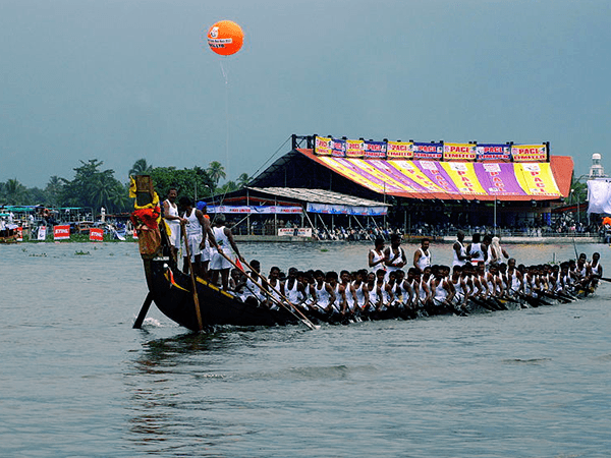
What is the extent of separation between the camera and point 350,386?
46.3 ft

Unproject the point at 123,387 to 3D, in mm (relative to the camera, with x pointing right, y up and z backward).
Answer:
(-2543, -2215, -13896)

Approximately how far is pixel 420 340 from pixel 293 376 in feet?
15.3

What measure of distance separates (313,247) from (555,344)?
46.7 meters

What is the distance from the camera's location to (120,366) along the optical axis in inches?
616

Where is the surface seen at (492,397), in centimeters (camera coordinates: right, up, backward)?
(253, -228, -1344)

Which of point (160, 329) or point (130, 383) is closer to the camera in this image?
point (130, 383)

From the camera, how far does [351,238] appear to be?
75.6 metres

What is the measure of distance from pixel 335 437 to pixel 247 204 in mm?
61836

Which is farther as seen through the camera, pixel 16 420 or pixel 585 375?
pixel 585 375

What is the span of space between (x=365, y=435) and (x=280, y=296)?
7.68 m

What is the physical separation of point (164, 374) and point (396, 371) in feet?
11.6

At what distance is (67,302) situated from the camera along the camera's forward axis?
28.0 metres

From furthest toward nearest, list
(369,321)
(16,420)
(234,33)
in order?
(234,33), (369,321), (16,420)

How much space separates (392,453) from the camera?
10.6m

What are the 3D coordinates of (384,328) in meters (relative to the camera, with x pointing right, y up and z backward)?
(1.61, -2.02, -20.24)

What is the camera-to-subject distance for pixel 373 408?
12657 mm

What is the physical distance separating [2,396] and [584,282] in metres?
19.8

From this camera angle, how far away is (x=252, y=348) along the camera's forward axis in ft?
56.8

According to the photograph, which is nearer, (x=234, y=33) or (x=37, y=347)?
(x=37, y=347)

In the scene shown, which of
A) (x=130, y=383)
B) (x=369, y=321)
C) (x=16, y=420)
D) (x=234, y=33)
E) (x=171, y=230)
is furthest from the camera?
(x=234, y=33)

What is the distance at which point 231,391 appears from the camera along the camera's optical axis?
44.6 ft

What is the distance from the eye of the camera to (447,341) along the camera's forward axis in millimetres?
18893
